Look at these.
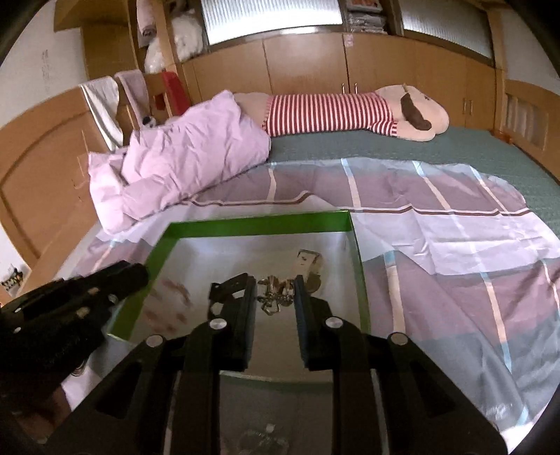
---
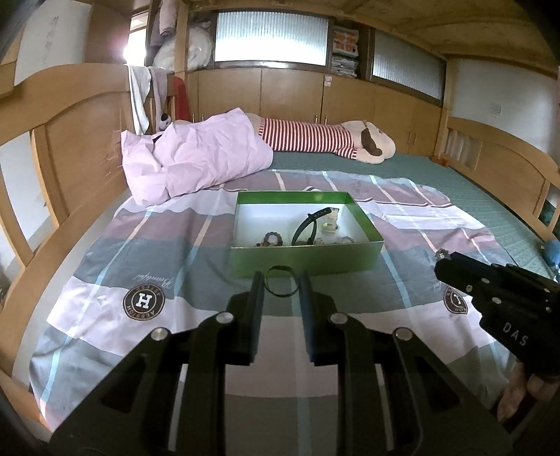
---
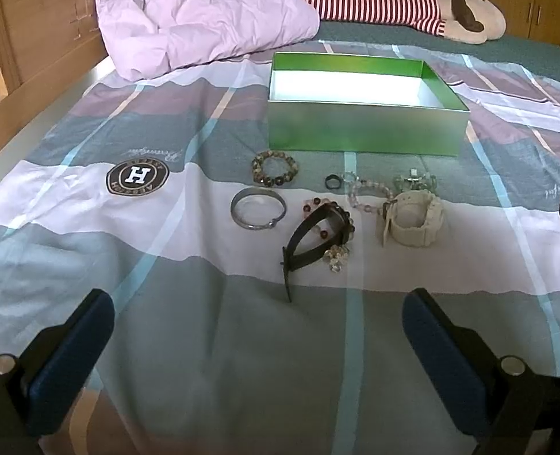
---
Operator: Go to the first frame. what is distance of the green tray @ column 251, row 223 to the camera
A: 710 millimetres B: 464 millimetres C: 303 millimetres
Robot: C: 303 millimetres
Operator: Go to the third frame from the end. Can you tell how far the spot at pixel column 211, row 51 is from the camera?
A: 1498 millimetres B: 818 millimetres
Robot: B: 818 millimetres
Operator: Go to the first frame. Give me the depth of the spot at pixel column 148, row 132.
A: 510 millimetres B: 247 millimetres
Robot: A: 510 millimetres
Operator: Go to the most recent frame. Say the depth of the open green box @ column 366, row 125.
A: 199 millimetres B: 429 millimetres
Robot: B: 429 millimetres
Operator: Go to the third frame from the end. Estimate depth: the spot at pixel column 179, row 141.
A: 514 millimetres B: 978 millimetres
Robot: A: 514 millimetres
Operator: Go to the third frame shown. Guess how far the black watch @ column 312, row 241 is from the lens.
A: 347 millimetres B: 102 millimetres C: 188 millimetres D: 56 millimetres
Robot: A: 347 millimetres
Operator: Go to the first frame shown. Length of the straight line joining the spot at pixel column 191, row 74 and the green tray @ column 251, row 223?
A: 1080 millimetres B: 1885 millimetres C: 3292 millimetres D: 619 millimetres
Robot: A: 1080 millimetres
